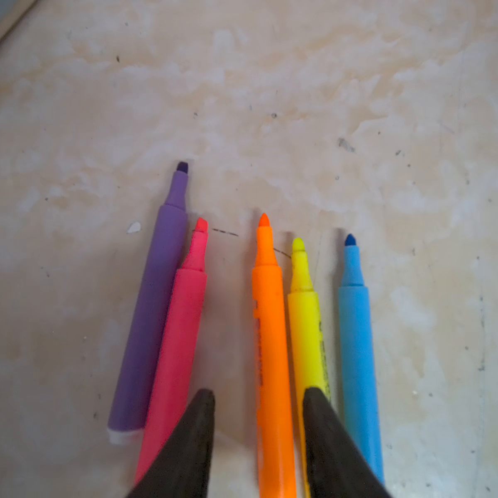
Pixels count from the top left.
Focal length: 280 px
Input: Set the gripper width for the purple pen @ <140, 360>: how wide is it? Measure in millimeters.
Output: 14 millimeters
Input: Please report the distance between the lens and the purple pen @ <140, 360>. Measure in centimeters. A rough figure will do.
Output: 12 centimeters
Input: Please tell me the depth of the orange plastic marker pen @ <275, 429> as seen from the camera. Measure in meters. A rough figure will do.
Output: 0.12 meters
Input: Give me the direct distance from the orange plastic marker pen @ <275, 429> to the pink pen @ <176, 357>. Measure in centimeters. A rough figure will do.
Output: 5 centimeters
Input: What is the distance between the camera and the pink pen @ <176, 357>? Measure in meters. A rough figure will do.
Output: 0.12 meters
